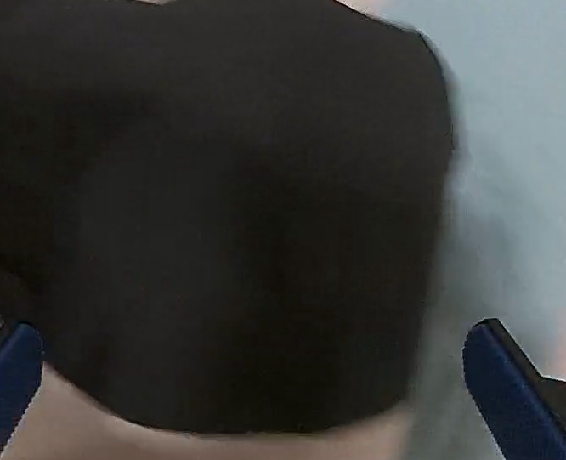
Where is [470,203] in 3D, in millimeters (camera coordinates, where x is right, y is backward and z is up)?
(89, -239, 11)

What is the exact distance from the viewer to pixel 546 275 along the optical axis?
22.4 centimetres

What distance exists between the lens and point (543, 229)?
229mm

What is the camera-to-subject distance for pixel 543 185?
0.233m

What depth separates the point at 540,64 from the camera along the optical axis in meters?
0.247

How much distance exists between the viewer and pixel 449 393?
0.727 ft

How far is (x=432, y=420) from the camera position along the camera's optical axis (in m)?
0.220

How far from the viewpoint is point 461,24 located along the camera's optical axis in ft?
0.877

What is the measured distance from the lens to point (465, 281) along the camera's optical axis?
23.3 centimetres

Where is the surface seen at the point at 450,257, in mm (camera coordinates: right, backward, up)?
(79, -237, -14)

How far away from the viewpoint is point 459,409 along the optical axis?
219mm
